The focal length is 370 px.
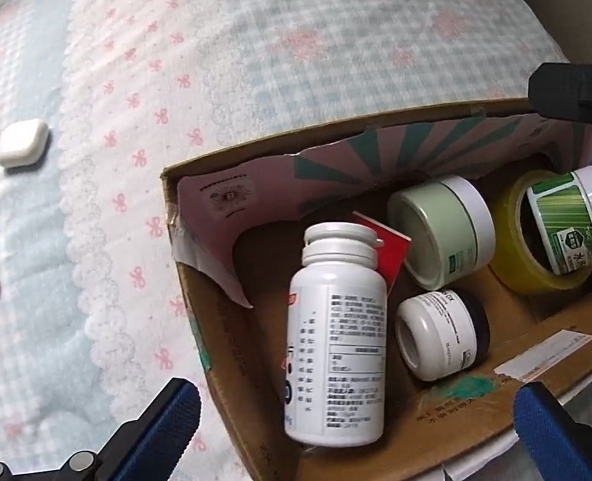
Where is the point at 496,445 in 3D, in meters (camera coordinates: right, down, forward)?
(0.097, 0.102, 0.145)

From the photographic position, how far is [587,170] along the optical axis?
0.192m

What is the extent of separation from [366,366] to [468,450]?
0.065 m

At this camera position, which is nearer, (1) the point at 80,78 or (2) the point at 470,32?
(1) the point at 80,78

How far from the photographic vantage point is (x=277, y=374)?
230mm

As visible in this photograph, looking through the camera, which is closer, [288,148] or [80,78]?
[288,148]

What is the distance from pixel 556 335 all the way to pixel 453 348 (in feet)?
0.279

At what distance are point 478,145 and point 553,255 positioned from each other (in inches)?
3.54

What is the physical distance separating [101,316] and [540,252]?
1.037 ft

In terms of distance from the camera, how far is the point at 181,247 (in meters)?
0.162

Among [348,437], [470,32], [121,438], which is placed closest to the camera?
[121,438]

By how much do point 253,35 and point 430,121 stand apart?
210 millimetres

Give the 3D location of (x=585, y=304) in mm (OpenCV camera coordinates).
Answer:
(226, 46, 225)

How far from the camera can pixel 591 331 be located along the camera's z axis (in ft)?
0.593

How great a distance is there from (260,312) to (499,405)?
0.516 ft

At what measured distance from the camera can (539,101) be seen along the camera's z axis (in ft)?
0.310

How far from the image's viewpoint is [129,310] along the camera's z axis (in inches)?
9.70

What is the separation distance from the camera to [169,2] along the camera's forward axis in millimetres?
325

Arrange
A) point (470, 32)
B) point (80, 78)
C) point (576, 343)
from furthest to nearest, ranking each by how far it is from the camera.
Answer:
point (470, 32)
point (80, 78)
point (576, 343)

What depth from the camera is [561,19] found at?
46.3 cm

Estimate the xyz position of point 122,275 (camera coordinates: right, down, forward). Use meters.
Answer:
(-0.129, 0.022, 0.253)

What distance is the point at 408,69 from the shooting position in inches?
12.12

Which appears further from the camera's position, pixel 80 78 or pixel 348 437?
pixel 80 78
